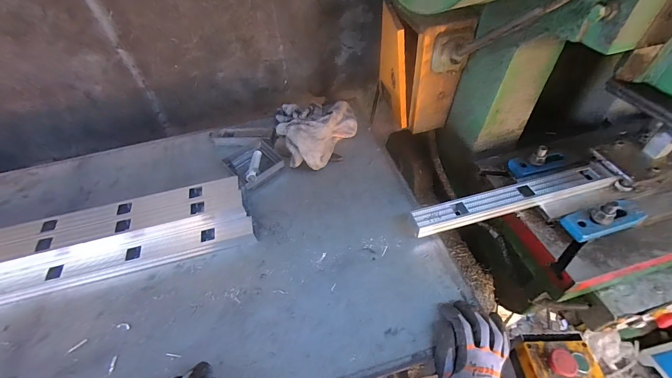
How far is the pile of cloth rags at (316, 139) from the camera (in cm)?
71.4
